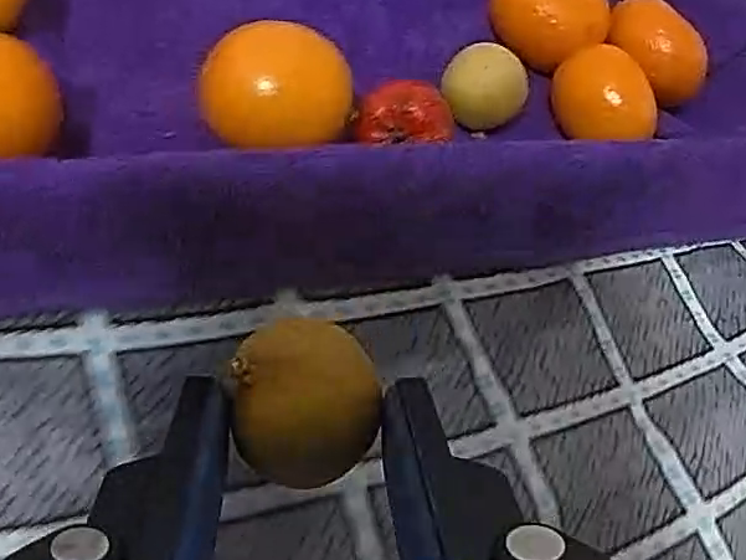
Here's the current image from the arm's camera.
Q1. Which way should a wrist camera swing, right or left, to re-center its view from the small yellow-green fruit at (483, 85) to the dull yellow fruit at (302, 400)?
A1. Left.

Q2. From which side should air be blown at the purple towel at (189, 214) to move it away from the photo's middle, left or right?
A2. Right.

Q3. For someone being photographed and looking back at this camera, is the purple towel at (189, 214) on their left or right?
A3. Right.

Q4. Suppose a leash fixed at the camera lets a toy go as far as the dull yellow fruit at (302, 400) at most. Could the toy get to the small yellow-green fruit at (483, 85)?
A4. No.

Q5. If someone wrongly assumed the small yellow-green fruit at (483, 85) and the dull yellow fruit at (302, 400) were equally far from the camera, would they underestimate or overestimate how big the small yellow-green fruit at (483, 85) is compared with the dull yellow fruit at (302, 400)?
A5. Underestimate.

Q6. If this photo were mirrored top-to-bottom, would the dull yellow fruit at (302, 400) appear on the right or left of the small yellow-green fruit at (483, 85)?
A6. Left.

